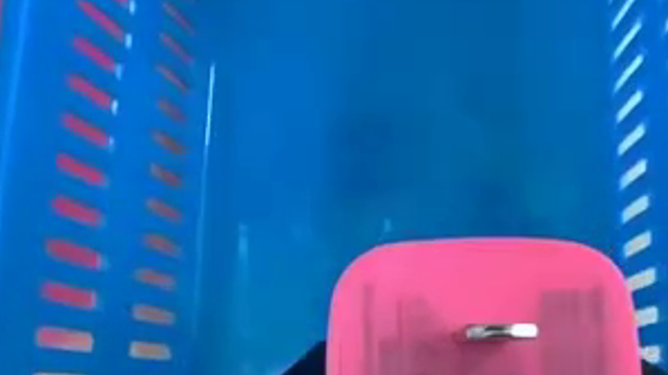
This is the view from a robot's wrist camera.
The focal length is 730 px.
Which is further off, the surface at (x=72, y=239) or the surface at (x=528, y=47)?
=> The surface at (x=528, y=47).
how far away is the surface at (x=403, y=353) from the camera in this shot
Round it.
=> 8 cm.
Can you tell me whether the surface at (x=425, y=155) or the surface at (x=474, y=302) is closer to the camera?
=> The surface at (x=474, y=302).
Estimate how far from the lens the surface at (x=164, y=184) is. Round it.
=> 15 cm.
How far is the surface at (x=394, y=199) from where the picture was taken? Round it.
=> 16 cm.
